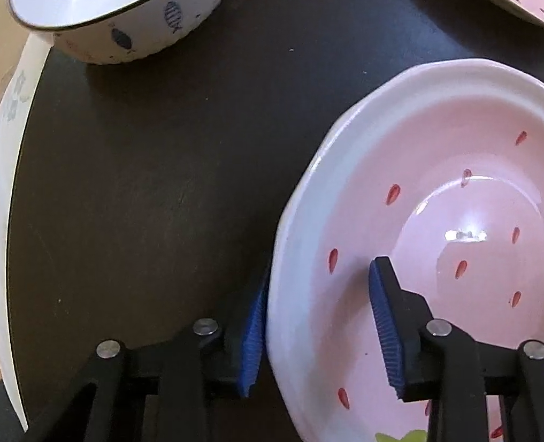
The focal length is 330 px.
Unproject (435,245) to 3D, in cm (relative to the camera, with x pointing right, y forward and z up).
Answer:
(7.0, 13.0, -1.2)

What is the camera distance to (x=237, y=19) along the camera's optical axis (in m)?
0.14

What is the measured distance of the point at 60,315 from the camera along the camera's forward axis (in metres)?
0.14

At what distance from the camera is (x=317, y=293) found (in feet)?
0.36

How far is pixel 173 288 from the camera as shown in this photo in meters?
0.14

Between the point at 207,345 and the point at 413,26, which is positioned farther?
the point at 413,26

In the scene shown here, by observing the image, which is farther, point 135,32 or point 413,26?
point 413,26

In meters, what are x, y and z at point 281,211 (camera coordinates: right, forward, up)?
(0.004, 0.141, 0.004)

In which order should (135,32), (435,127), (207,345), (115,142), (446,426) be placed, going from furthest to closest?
(115,142)
(435,127)
(135,32)
(207,345)
(446,426)

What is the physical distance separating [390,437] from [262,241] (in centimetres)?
9.9

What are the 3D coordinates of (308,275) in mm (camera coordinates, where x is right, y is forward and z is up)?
(12, 107, -18)

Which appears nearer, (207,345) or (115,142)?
(207,345)

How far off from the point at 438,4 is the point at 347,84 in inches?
3.60

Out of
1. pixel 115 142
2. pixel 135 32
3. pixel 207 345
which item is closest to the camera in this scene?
pixel 207 345

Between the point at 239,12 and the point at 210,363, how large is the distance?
15.8 cm

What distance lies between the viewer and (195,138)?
142 millimetres

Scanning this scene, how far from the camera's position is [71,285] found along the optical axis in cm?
13.7

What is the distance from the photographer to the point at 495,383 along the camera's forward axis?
0.198 feet

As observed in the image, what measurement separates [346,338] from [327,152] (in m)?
0.07

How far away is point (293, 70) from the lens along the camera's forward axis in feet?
0.47

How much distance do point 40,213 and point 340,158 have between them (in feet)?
0.48

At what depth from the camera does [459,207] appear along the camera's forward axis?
0.13 metres

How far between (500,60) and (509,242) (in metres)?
0.12
